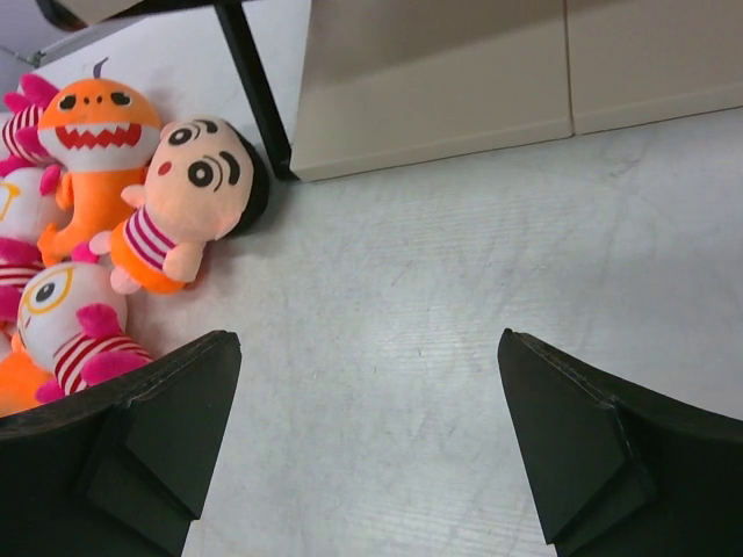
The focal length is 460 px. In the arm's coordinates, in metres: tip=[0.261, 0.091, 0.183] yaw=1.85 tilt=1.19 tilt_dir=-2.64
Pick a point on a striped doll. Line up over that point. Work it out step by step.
Striped doll: at (71, 313)
Spot straight below the gripper: (493, 369)
Offset right in the image ≈ -0.371 m
Offset up in the image ≈ 0.055 m
Image right, in the arm's axes = (cos(yaw), sin(yaw)) = (cos(1.85), sin(1.85)) = (-0.276, 0.961)
Image up, in the arm's axes = (-sin(yaw), cos(yaw)) = (-0.961, -0.276)
Move = offset right × image right + offset up × image up = -0.371 × (-0.276, 0.961) + 0.055 × (-0.961, -0.276) = (0.050, -0.372) m
Goal = tip + move = (0.261, 0.091) + (0.050, -0.372) = (0.311, -0.281) m
Length of the move = √(0.050² + (-0.372)²) = 0.375 m
Lined up to begin with (within 0.02 m)? 0.375 ≥ 0.02, so no
